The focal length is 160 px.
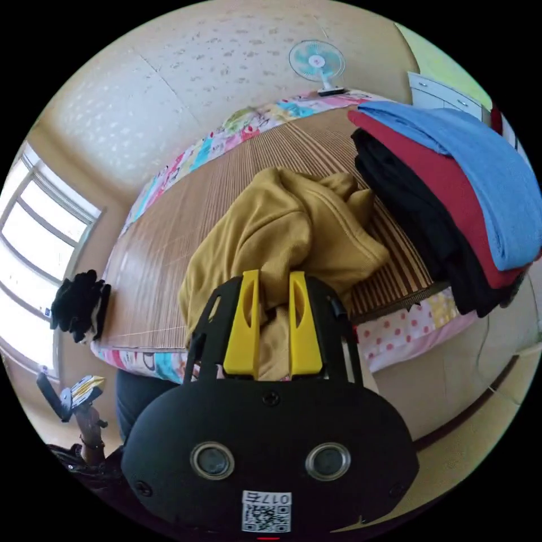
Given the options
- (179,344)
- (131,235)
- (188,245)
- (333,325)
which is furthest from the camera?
(131,235)

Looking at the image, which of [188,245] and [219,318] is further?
[188,245]

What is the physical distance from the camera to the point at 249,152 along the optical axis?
49.8 cm

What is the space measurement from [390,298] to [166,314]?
42.2 centimetres

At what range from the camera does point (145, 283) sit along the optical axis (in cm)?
40.5

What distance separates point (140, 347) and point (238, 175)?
22.34 inches

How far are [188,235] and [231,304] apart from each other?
1.320ft

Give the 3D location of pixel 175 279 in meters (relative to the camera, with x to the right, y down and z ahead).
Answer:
(-0.233, 0.009, 0.340)

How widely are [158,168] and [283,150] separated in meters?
1.618

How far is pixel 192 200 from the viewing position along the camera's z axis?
50.0 cm

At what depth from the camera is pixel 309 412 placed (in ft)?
0.128

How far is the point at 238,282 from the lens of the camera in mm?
103

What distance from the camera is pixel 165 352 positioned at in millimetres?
263

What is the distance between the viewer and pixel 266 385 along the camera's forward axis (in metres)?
0.048

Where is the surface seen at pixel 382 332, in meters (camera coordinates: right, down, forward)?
(0.144, 0.073, 0.167)

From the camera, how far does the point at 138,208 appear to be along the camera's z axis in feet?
3.200

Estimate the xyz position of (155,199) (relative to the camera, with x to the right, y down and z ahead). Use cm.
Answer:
(-75.2, -49.3, 78.8)

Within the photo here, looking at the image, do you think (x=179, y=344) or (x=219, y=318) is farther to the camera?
(x=179, y=344)

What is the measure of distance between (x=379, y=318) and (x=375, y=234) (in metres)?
0.131

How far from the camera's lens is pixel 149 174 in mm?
1199

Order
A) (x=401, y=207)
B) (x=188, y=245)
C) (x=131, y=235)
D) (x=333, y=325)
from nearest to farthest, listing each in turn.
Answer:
(x=333, y=325) < (x=401, y=207) < (x=188, y=245) < (x=131, y=235)

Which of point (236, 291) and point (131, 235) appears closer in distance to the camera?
point (236, 291)

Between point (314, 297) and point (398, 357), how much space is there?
0.184m
